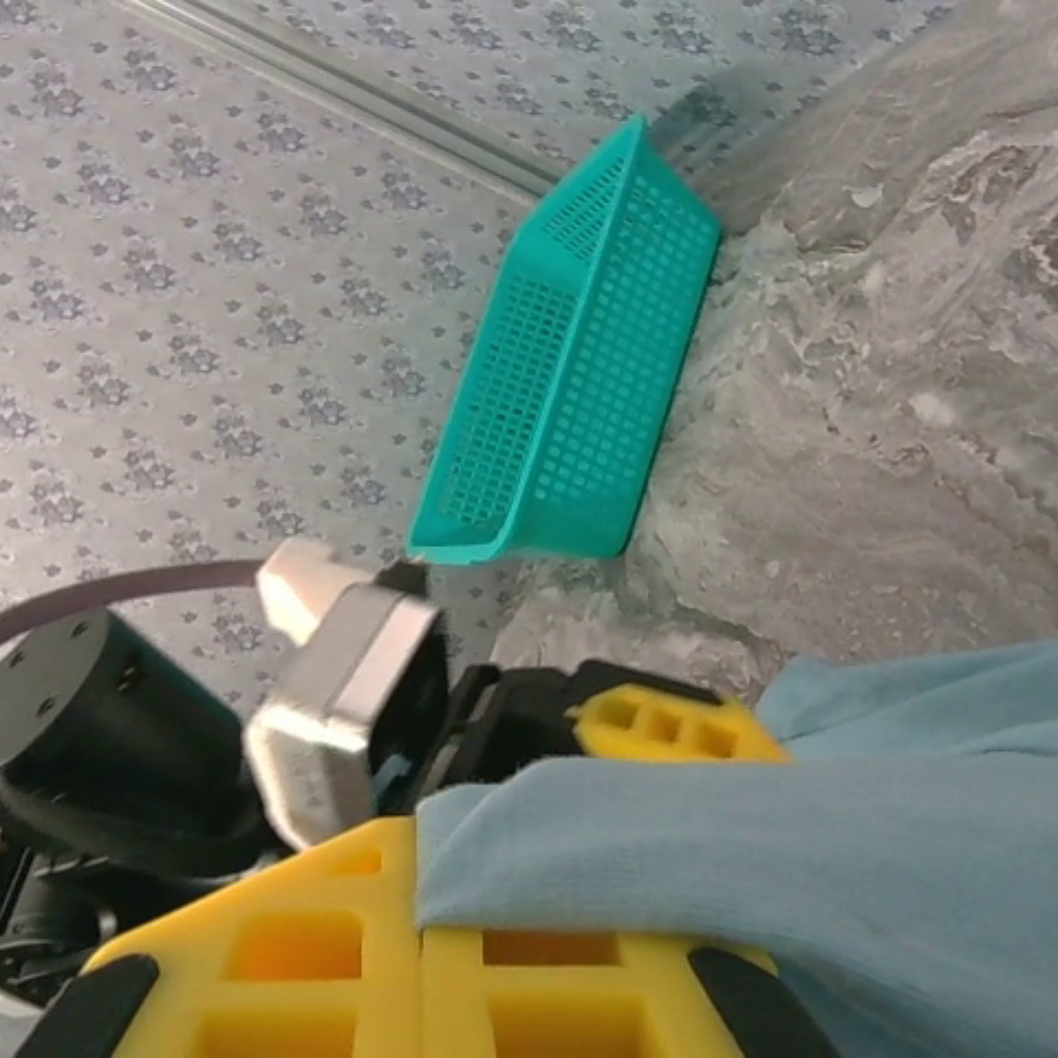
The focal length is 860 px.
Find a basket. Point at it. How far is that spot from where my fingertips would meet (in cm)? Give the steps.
Where the fingertips would meet: pixel (420, 856), depth ≈ 9.3 cm
Basket: pixel (552, 435), depth ≈ 59.0 cm
Ahead = object depth - fingertip depth = 59.0 - 9.3 = 49.7 cm
Right of the fingertips ≈ 9.6 cm
Down from the fingertips ≈ -10.0 cm
Distance = sqrt(ahead^2 + right^2 + down^2) = sqrt(49.7^2 + 9.6^2 + (-10.0)^2) = 51.6 cm
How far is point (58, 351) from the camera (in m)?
0.777
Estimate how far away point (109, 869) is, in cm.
27.1
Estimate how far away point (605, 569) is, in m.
0.657
